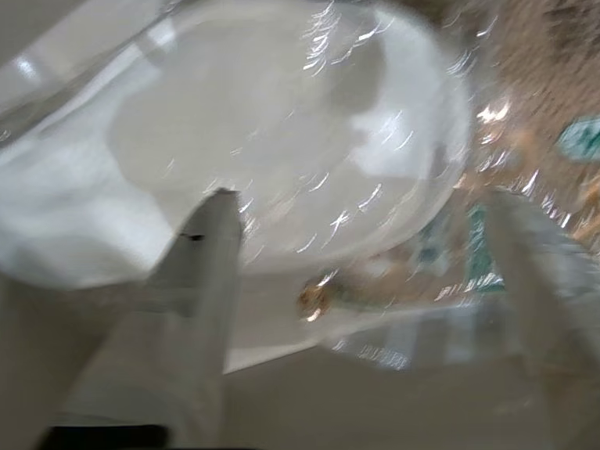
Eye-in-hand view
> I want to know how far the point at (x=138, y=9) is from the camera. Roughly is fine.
Estimated at 24 cm.
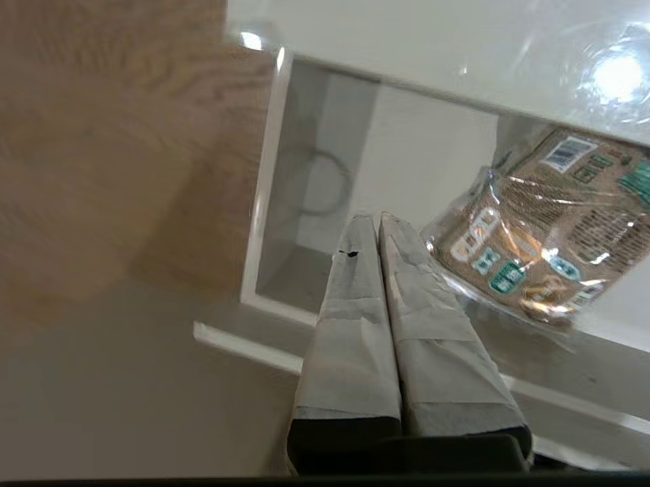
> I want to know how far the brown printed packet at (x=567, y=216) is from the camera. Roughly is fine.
Estimated at 49 cm.
